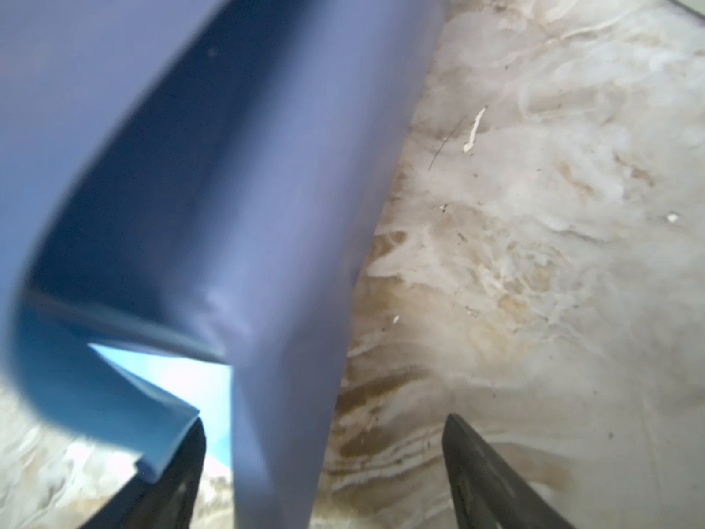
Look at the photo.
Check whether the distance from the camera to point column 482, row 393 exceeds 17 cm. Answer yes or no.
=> no
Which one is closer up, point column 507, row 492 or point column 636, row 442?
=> point column 507, row 492
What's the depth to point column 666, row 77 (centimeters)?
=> around 12.3 cm
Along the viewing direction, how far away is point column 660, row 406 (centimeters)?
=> around 11.0 cm
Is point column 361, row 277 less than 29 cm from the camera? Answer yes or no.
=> yes
